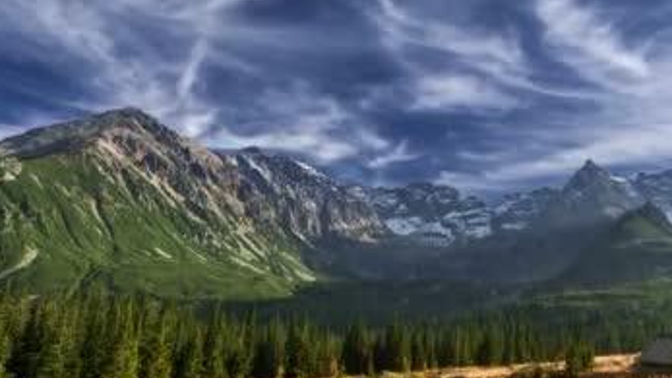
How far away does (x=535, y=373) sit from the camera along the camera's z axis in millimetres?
54005

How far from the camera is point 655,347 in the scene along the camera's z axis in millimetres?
55847

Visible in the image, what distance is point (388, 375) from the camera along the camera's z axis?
257ft

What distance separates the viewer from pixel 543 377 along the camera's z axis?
51720 mm

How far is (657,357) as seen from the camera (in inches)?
2140

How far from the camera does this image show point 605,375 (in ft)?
144
